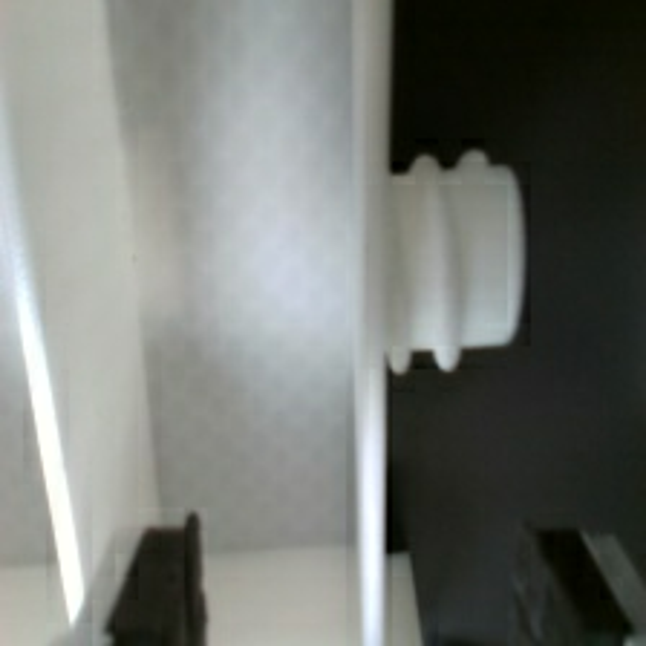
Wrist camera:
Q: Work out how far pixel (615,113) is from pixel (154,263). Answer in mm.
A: 120
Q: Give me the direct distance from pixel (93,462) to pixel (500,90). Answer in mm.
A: 107
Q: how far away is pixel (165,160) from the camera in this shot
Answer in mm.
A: 115
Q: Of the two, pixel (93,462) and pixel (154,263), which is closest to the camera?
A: pixel (93,462)
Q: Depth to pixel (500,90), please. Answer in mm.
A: 113
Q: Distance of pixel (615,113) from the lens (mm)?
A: 114
